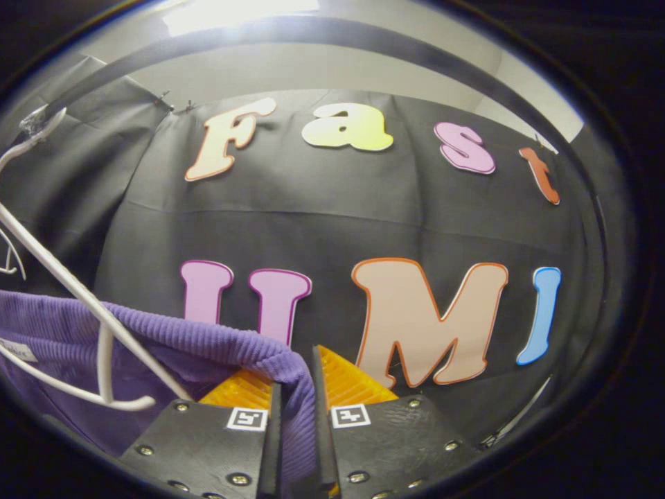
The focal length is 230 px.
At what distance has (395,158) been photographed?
49.4 centimetres

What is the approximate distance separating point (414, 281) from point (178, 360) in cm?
38.0

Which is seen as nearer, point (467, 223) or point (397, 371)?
point (397, 371)

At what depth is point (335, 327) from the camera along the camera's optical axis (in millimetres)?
381

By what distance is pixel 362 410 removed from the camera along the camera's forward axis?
6.4 cm

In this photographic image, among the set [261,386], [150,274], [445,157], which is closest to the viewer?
[261,386]

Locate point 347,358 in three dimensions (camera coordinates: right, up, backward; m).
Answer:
(0.035, -0.227, -0.363)

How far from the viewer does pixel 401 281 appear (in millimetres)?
386

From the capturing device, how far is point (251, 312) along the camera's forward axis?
40.0cm

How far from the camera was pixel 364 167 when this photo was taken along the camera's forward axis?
1.589ft

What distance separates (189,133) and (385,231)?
0.759m

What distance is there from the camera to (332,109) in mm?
558

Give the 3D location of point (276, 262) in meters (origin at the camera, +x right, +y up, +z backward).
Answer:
(-0.109, -0.029, -0.423)

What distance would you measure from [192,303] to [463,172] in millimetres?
778

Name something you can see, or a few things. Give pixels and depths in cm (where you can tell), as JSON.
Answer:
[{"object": "purple garment", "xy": [183, 339], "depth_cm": 9.3}, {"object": "rail", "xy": [349, 38]}, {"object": "white hanger", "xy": [82, 295]}]

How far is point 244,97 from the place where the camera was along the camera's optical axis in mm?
620

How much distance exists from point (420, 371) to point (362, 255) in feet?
0.978
